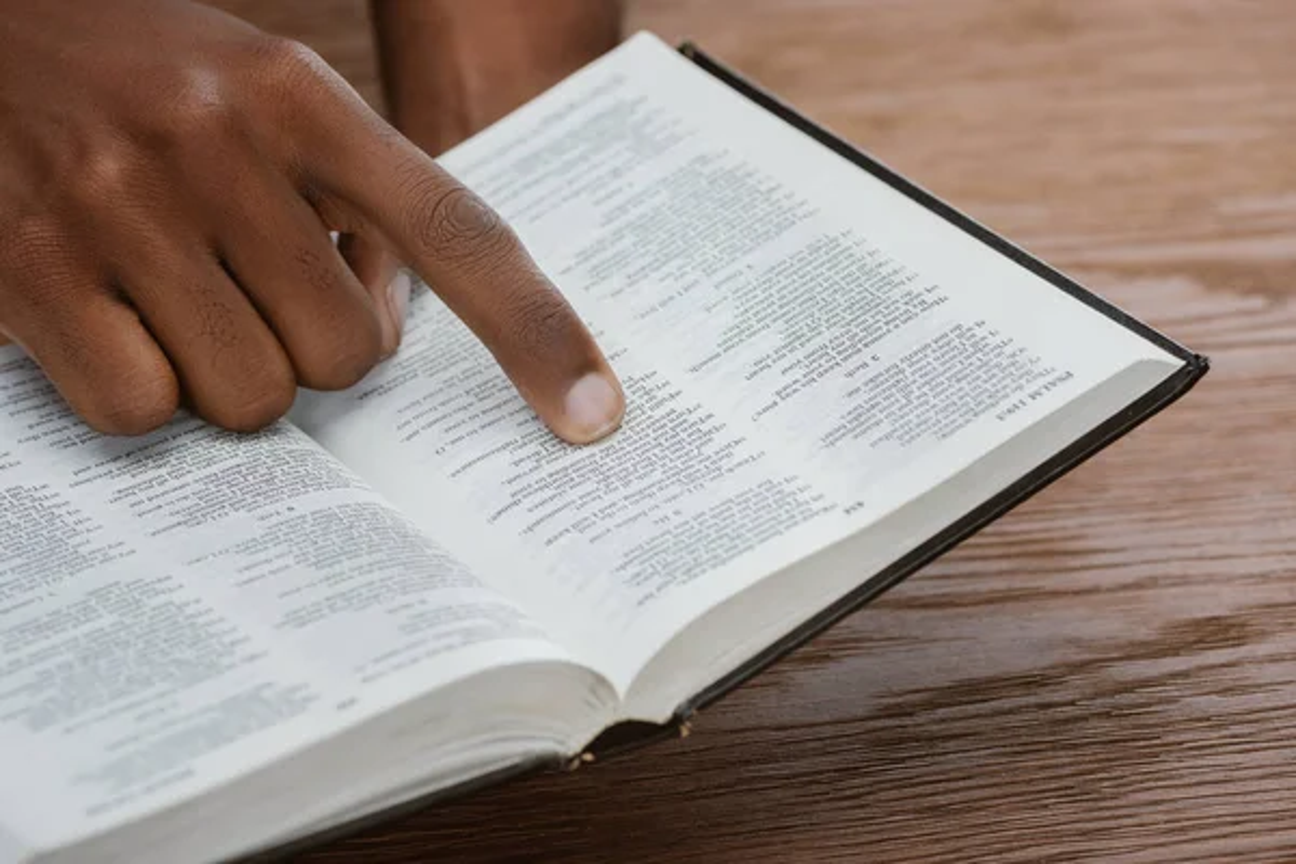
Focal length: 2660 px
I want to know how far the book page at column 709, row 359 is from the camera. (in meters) 0.55
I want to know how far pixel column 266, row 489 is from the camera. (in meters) 0.53
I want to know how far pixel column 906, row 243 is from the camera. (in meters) 0.57
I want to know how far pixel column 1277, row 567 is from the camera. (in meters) 0.58
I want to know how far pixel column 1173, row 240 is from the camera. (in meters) 0.69
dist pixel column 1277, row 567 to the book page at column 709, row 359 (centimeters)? 13
